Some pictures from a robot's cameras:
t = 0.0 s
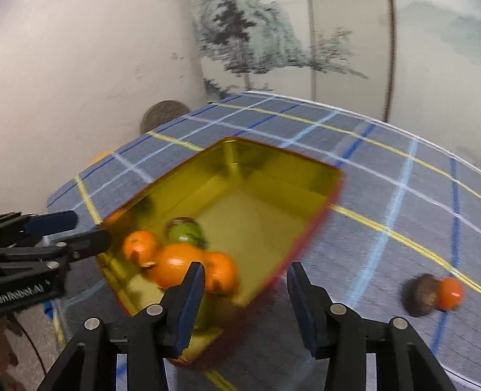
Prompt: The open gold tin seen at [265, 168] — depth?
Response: Roughly 0.303 metres from the viewpoint.

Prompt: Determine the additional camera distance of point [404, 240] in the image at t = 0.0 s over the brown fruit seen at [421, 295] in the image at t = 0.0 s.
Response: The gap is 0.071 metres.

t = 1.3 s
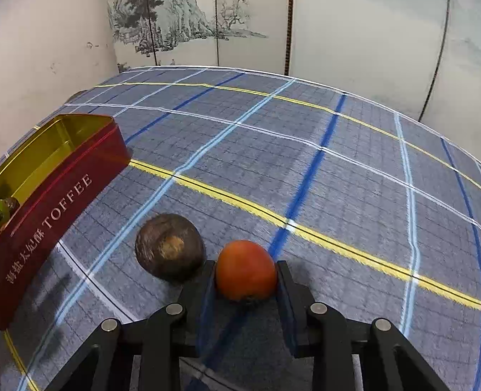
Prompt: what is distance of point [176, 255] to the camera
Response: 0.106 metres or so.

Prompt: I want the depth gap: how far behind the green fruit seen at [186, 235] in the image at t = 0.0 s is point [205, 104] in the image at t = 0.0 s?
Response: Something like 1.619 metres.

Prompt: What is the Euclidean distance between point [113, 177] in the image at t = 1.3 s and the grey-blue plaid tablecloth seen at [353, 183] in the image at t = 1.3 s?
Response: Roughly 0.226 metres.

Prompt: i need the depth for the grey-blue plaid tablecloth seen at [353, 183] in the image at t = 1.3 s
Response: Depth: 0.179 metres.

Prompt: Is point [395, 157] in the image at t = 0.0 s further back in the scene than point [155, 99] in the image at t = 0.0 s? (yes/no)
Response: no

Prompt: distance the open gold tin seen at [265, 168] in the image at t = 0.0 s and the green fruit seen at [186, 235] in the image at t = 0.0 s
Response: ~0.161 metres

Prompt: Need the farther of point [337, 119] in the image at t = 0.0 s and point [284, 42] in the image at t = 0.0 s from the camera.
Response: I'd go with point [284, 42] in the image at t = 0.0 s.

